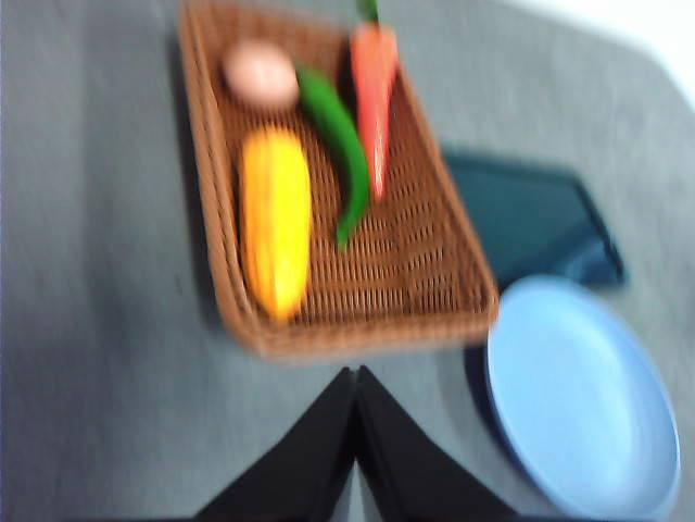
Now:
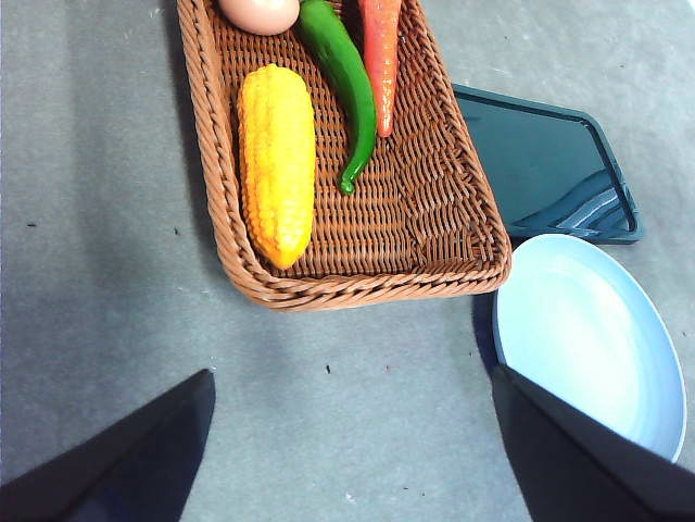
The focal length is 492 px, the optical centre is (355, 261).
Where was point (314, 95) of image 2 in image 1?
[311, 160]
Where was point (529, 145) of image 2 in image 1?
[515, 202]
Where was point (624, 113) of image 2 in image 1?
[608, 171]
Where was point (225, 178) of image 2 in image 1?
[225, 236]
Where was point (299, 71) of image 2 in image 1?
[297, 140]
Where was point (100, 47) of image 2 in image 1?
[115, 120]
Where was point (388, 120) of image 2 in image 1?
[379, 182]
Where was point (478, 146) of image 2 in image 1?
[466, 202]
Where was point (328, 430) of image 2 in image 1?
hidden
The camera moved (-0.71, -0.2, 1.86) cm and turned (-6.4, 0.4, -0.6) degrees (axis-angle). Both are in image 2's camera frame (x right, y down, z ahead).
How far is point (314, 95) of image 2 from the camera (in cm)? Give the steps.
Match in image 1: (311, 160)
Lens distortion: small
Corrected for the turn = (311, 160) rotated by (6.4, -0.4, 0.6) degrees = (308, 101)
Shift in x = 308 − 314 = -6 px, too small to triangulate
Estimated depth ≈ 37.8 cm
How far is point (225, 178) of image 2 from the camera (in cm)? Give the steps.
Match in image 1: (225, 236)
Lens distortion: small
Corrected for the turn = (225, 236) rotated by (6.4, -0.4, 0.6) degrees = (220, 179)
Shift in x = 220 − 225 = -5 px, too small to triangulate
Estimated depth ≈ 26.2 cm
